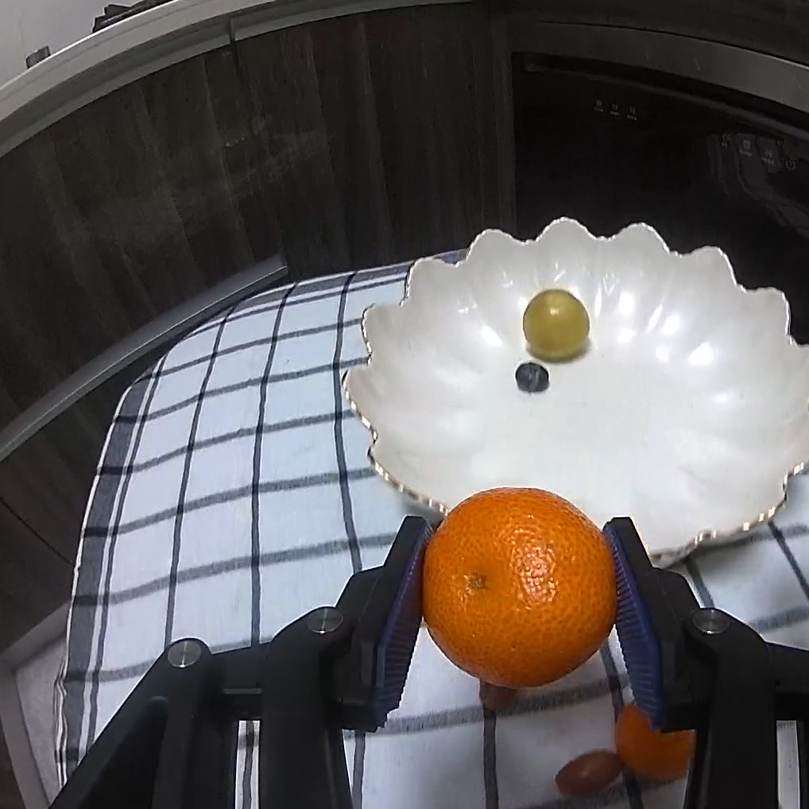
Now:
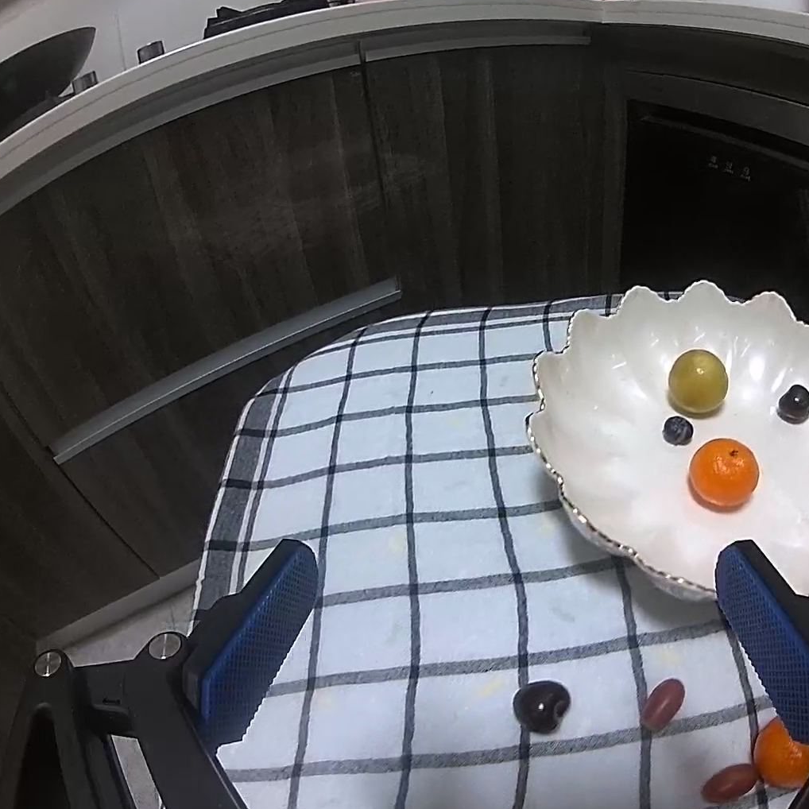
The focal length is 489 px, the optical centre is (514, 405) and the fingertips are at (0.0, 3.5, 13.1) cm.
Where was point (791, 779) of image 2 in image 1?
[663, 770]
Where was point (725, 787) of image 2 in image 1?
[582, 776]
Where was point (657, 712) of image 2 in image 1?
[497, 691]
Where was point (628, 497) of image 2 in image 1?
[468, 451]
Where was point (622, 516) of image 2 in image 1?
[459, 472]
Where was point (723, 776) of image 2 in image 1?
[579, 763]
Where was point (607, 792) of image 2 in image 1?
[449, 777]
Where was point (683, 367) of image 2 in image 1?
[535, 308]
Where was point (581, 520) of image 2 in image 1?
[388, 480]
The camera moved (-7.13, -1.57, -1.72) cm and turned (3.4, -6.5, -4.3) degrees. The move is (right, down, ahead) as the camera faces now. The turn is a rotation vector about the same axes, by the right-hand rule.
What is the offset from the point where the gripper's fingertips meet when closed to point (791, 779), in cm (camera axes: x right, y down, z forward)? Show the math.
In image 1: (663, 770)
Lens distortion: too large to triangulate
Depth by eye ~ 15.6 cm
Right of the camera ~ 13.6 cm
Down from the camera ~ 18.3 cm
From the fingertips = (right, down, depth) - fingertips = (13.6, 18.3, 15.6) - (0.0, 3.5, 13.1) = (13.6, 14.8, 2.5) cm
Between the fingers? no
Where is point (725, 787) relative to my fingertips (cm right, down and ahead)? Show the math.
In image 1: (582, 776)
Lens distortion: too large to triangulate
Depth by eye ~ 16.6 cm
Right of the camera ~ 10.3 cm
Down from the camera ~ 18.5 cm
From the fingertips = (right, down, depth) - fingertips = (10.3, 18.5, 16.6) - (0.0, 3.5, 13.1) = (10.3, 15.0, 3.5) cm
Between the fingers? no
